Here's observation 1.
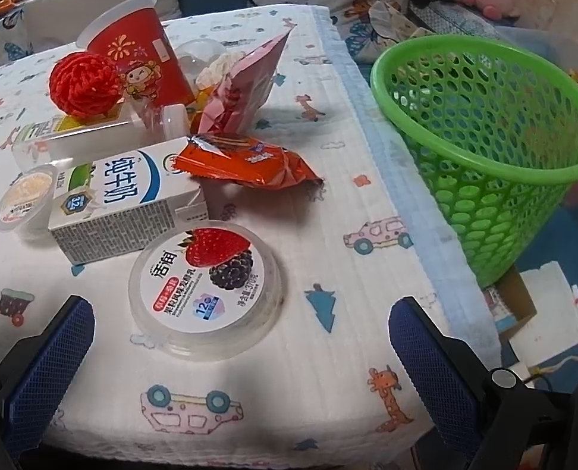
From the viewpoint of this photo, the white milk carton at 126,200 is 21.6 cm away.
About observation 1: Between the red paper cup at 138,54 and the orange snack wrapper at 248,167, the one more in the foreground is the orange snack wrapper.
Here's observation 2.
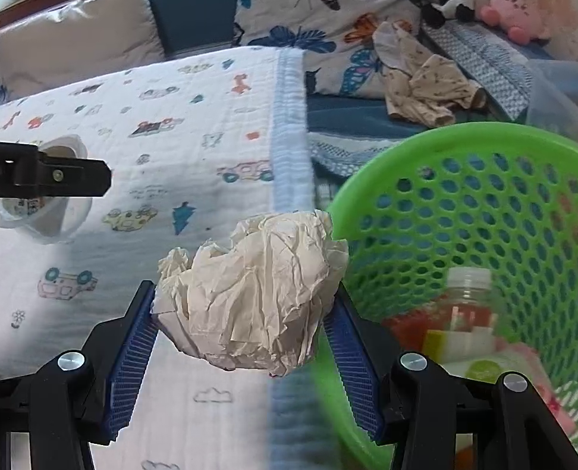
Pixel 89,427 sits 5.8 cm from the camera.
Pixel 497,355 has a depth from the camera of 21.7 cm.
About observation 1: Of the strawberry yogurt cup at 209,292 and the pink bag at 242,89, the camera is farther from the pink bag.
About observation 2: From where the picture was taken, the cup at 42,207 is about 14.6 cm away.
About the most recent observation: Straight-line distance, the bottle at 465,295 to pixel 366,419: 22.7 cm.
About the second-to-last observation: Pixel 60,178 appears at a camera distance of 23.1 cm.
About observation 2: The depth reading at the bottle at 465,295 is 26.8 cm.
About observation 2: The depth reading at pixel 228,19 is 102.7 cm.
